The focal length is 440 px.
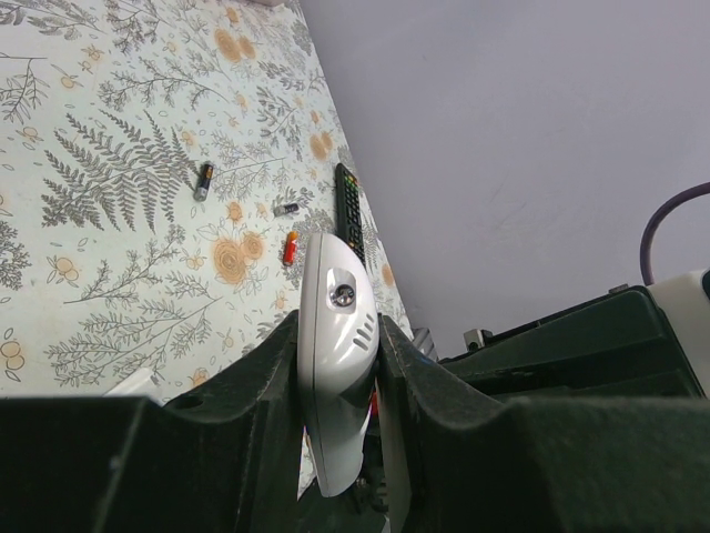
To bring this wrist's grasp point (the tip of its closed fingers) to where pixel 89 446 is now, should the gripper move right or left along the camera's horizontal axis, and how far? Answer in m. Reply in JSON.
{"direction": "left", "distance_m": 0.018}

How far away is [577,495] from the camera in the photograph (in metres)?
0.030

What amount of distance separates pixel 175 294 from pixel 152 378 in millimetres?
72

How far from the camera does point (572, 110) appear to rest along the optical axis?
0.626 m

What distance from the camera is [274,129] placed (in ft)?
1.777

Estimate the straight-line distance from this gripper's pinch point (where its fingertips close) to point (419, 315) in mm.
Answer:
680

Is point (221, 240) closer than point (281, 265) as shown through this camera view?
Yes

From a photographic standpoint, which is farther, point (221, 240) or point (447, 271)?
point (447, 271)

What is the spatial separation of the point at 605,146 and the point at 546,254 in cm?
17.8

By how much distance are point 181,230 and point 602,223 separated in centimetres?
59.5

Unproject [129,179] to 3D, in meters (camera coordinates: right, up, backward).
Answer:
(-0.170, 0.071, -0.339)

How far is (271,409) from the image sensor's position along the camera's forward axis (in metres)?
0.074

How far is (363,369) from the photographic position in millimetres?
106

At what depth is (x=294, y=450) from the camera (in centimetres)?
10.7

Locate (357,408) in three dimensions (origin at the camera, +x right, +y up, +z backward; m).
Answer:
(0.003, -0.037, -0.117)

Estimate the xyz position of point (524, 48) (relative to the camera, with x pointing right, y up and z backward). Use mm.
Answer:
(262, 327, -634)

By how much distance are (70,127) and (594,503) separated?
370mm

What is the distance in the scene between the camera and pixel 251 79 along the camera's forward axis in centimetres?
52.5

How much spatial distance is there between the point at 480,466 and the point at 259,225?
0.442 metres

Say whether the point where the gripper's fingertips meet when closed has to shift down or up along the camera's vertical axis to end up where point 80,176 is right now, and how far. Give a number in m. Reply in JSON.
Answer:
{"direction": "up", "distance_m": 0.085}

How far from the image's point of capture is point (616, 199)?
631 millimetres

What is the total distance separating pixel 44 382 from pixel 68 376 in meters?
0.013

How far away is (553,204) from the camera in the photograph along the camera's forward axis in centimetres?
66.9

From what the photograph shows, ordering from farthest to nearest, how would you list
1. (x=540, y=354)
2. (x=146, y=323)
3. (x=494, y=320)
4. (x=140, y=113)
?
(x=494, y=320) → (x=140, y=113) → (x=146, y=323) → (x=540, y=354)

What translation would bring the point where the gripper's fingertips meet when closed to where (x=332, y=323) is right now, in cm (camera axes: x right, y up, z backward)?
(-0.2, 0.6, 5.0)

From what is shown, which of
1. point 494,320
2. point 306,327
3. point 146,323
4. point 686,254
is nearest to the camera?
point 306,327

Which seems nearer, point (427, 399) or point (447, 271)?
point (427, 399)
